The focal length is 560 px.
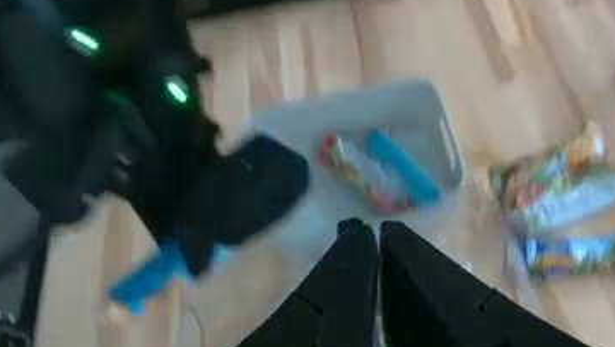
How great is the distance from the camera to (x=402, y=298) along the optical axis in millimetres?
86

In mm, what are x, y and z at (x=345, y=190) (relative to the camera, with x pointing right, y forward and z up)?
(41, 575, -17)

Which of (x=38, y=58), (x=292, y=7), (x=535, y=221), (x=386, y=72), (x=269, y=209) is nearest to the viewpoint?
(x=38, y=58)

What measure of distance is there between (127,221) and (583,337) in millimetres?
463

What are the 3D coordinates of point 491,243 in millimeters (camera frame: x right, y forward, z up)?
(174, 521, -66)

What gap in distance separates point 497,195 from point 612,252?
111 millimetres

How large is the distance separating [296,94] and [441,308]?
603 mm

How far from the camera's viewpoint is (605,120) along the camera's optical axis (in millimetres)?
563

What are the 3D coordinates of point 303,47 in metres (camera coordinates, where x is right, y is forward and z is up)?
(-0.004, 0.702, 0.160)

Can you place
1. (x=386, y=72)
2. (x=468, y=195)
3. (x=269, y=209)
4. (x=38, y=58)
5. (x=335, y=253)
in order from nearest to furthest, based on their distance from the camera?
(x=335, y=253) < (x=38, y=58) < (x=269, y=209) < (x=468, y=195) < (x=386, y=72)

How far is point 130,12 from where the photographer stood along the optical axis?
0.25 metres

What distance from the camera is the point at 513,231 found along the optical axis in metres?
0.52

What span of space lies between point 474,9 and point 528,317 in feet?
2.21

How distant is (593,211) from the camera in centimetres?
51.4

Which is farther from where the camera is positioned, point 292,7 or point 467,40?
point 292,7

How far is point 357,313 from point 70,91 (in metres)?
0.21

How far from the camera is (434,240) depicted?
53.4 centimetres

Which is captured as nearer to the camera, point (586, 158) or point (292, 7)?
point (586, 158)

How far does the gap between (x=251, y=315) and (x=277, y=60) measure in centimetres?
32.1

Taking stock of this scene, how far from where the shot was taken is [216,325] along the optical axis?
0.53 meters

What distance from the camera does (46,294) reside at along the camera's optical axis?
23.11 inches

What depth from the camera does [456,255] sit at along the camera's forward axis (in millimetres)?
522

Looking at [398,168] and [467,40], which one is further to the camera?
[467,40]
